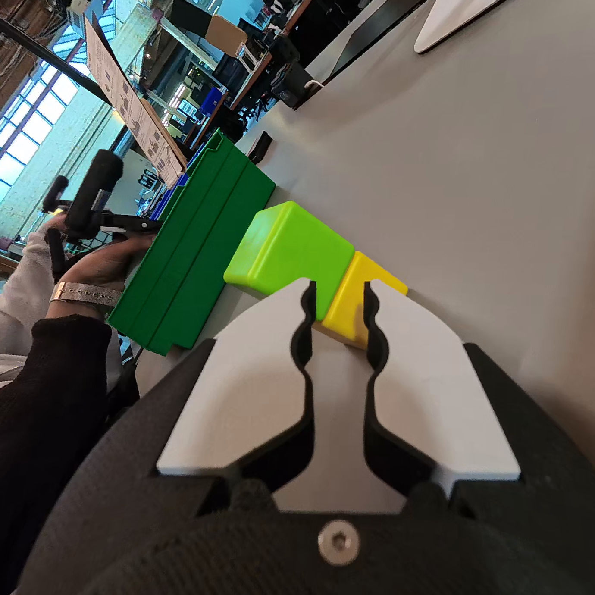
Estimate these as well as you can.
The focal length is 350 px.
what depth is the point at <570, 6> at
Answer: Relative to the camera, the point at <570, 6> sits at a depth of 7.2 inches.
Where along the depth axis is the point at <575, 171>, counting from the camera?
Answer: The point at <575, 171> appears at a camera distance of 5.3 inches.
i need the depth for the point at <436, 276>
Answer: The point at <436, 276> is at a depth of 6.9 inches.
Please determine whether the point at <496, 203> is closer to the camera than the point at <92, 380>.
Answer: Yes.
